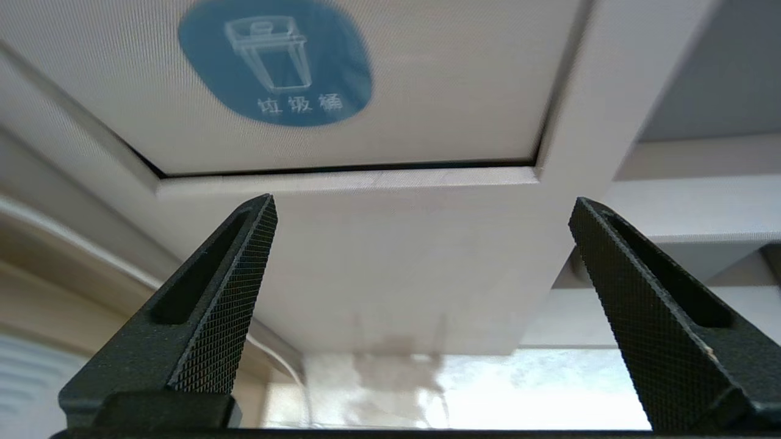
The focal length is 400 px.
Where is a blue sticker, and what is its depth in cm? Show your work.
Pixel: (275, 50)
Edge pixels: (190, 63), (368, 63)
Span in pixels = 368 - 190 = 178 px
True span ≈ 8.9 cm
Depth = focal length · true span / span in pixels = 400 · 8.9 / 178 = 20.0 cm
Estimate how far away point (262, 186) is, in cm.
28.5
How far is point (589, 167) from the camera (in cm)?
25.8
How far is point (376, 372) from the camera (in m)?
0.731
